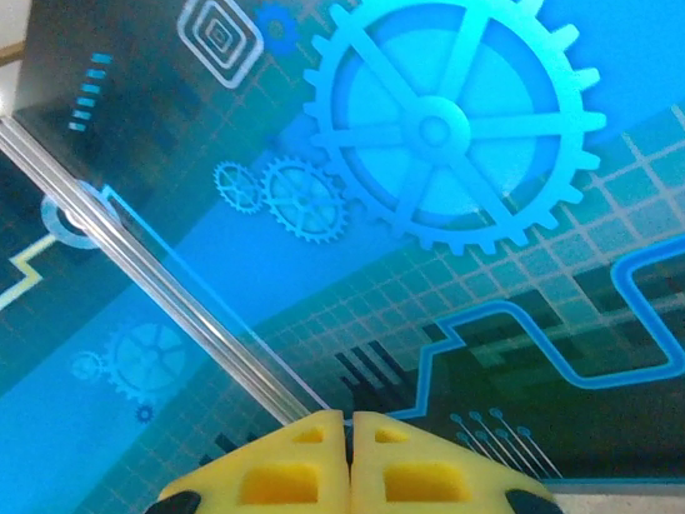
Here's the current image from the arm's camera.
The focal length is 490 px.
distance from camera to point (266, 300)?
A: 3715 mm
B: 1320 mm
C: 2214 mm
D: 787 mm
D
Compute the depth of point (393, 50) in camera coordinates.
A: 42 mm
B: 200 mm
C: 435 mm
D: 92 mm
C
How far into the scene is point (68, 150), counting from the camera?
A: 426 mm
B: 801 mm
B
camera to point (313, 34) distance pls
A: 313 mm
B: 464 mm
B
depth check: point (544, 130) vs point (353, 355), which is farther
A: point (544, 130)
B: point (353, 355)
B
Looking at this photo, what's the depth of point (501, 450)?
A: 423 mm
B: 714 mm
C: 1204 mm
D: 2032 mm
B
I'm wondering how far point (68, 150) is from point (544, 130).
A: 352 mm
B: 3248 mm
C: 1548 mm
D: 738 mm
D
Point (353, 355) and point (313, 34): distance?
A: 307 mm
B: 727 mm
C: 1119 mm
D: 472 mm
D
